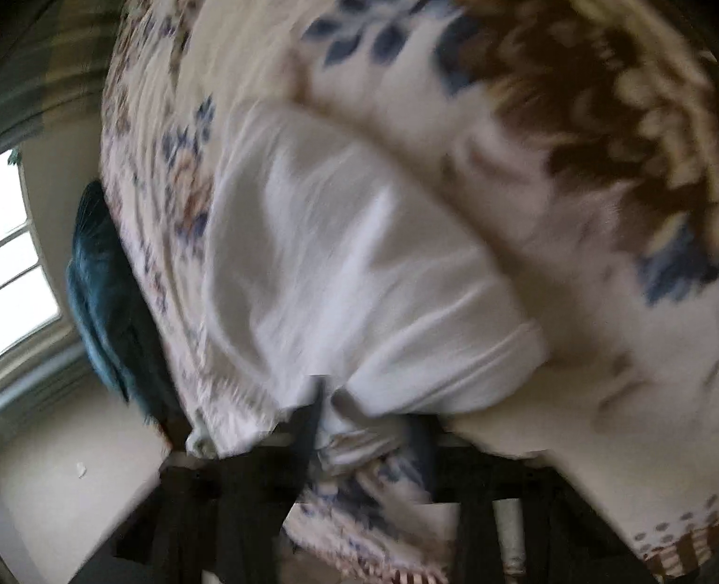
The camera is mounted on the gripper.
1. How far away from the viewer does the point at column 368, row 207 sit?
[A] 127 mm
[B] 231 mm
A
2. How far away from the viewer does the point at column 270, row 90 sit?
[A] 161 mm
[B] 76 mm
A
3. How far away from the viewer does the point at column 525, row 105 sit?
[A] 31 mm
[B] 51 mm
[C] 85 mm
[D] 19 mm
C
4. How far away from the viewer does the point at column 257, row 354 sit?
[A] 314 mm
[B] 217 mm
B
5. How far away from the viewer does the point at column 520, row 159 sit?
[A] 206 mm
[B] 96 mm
B
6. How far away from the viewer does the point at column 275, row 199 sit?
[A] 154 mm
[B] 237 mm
A
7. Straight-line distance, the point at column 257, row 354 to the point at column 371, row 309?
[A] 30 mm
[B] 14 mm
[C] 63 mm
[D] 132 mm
D
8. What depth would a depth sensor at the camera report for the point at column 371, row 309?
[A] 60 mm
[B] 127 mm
B
